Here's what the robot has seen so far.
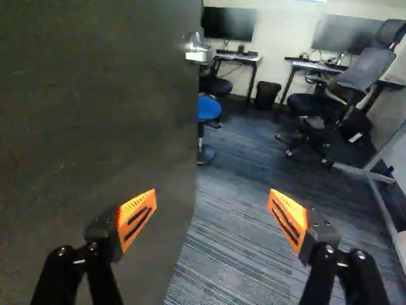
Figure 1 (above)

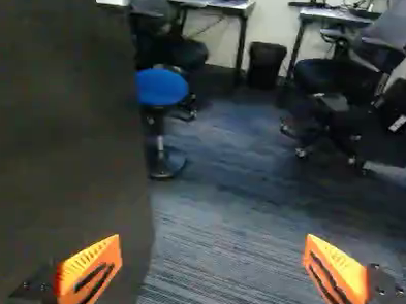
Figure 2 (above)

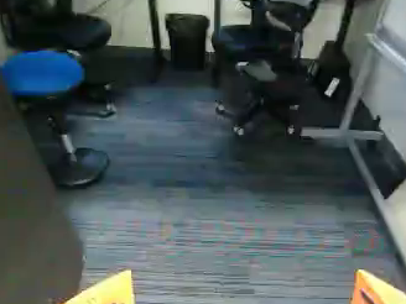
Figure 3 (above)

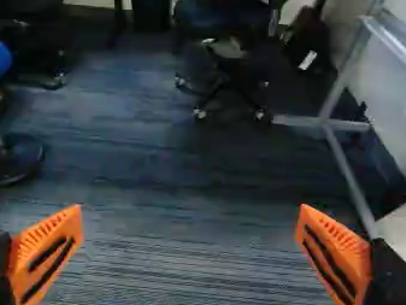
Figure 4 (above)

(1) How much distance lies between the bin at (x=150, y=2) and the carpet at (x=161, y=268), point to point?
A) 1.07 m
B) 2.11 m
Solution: B
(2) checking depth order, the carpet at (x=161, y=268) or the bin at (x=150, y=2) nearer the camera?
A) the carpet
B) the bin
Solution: A
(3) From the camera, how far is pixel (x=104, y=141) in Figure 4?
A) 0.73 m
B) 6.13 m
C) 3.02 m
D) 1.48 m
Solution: D
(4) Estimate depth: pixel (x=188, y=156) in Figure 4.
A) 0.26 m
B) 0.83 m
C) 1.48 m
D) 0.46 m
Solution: C
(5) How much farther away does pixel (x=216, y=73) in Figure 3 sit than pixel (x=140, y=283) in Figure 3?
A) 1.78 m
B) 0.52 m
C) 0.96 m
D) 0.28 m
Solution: A
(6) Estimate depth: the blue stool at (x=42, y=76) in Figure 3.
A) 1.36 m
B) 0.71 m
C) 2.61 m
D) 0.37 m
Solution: A
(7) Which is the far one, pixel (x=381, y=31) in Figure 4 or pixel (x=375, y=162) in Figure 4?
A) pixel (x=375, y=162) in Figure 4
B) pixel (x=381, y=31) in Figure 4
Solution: A
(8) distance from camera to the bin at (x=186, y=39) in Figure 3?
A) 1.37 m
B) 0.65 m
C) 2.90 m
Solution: C
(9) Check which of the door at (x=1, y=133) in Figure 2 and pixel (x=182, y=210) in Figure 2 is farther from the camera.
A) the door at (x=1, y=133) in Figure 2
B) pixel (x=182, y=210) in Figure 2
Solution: B
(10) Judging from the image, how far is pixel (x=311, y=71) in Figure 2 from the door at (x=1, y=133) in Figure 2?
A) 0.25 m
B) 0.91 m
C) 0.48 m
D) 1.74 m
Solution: D
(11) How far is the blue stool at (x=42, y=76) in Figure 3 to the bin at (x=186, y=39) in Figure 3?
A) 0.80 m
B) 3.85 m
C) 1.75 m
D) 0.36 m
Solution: C
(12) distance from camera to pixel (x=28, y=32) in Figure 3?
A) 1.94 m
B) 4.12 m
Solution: A
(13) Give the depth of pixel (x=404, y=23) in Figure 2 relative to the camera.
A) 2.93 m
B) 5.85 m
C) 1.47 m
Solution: C
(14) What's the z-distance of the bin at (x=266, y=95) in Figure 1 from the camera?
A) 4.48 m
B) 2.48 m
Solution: B
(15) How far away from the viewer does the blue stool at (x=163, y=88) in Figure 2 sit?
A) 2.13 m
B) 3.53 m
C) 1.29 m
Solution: C
